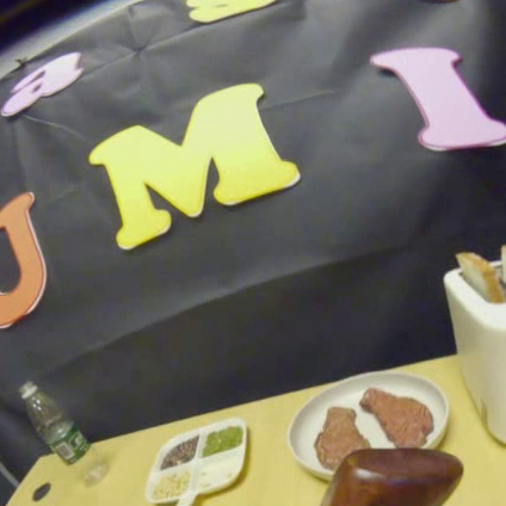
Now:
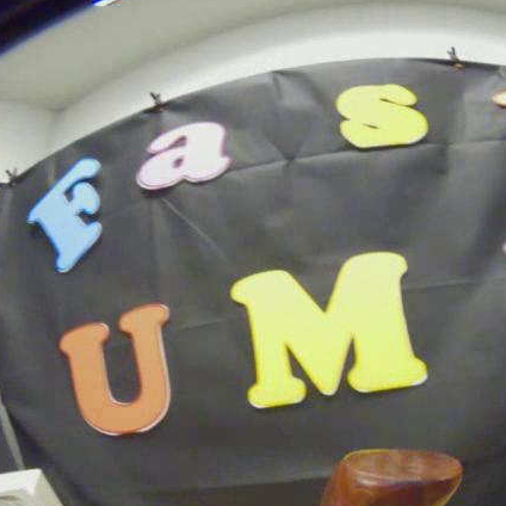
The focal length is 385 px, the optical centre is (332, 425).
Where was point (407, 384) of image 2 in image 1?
[279, 187]
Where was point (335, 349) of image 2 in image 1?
[195, 172]
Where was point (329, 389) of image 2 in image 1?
[195, 210]
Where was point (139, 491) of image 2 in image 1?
[40, 375]
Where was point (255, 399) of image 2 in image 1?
[124, 241]
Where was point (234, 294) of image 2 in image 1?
[92, 159]
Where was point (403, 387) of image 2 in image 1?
[276, 190]
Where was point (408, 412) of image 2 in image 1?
[287, 214]
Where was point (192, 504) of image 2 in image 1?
[88, 370]
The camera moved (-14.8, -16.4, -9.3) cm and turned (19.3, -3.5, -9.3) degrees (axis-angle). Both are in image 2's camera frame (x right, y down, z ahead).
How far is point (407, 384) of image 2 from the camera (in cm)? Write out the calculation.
In image 1: (279, 187)
Lens distortion: too large to triangulate
Estimated depth ≈ 75.2 cm
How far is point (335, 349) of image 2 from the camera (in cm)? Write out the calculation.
In image 1: (195, 172)
Lens distortion: too large to triangulate
Estimated depth ≈ 75.9 cm
